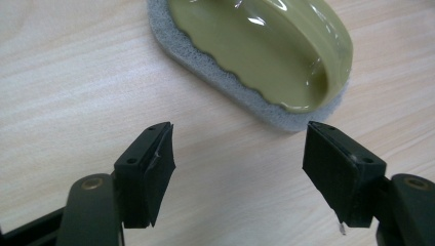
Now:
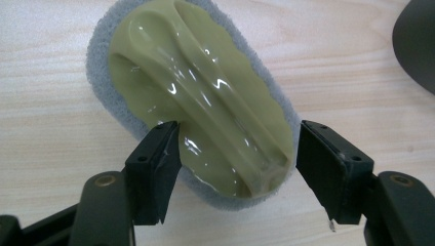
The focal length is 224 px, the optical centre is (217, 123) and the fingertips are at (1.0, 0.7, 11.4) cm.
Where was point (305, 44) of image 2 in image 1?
out of view
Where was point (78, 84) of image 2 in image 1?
[141, 49]
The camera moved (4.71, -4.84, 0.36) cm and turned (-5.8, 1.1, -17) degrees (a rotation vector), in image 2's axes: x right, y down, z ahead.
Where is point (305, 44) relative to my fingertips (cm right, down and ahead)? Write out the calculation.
Same point in image 1: out of view, so can't triangulate
Depth by eye: about 15.1 cm
Right of the camera = (x - centre x) * depth / focal length = (305 - 217) * 15.1 / 224 = 5.9 cm
Down from the camera = (y - centre y) * depth / focal length = (44 - 123) * 15.1 / 224 = -5.3 cm
From the fingertips = (right, down, depth) - fingertips = (5.9, -5.3, 15.1) - (1.0, 0.7, 11.4) = (4.9, -6.0, 3.7) cm
Would closing now pinch that exact spot? no
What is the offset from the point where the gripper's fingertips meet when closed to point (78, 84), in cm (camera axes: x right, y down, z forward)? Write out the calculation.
Same point in image 1: (141, 49)
Lens distortion: small
With the camera's turn undone = (141, 49) rotated by (5.8, -1.1, 17) degrees = (162, 2)
Shift in x = 162 - 78 = 84 px
Pixels from centre = 162 - 217 = -55 px
Depth = (focal length * move right - pixels from centre * move ahead) / shift = (224 * 4.71 - (-55) * 0.36) / 84 = (1055.04 - (-19.8)) / 84 = 1074.84 / 84 = 12.8 cm
Right of the camera = (x - centre x) * depth / focal length = (78 - 217) * 12.8 / 224 = -7.9 cm
Down from the camera = (y - centre y) * depth / focal length = (84 - 123) * 12.8 / 224 = -2.2 cm
From the fingertips = (right, down, depth) - fingertips = (-7.9, -2.2, 12.8) - (1.0, 0.7, 11.4) = (-8.9, -2.9, 1.4) cm
Would closing now pinch that exact spot? no
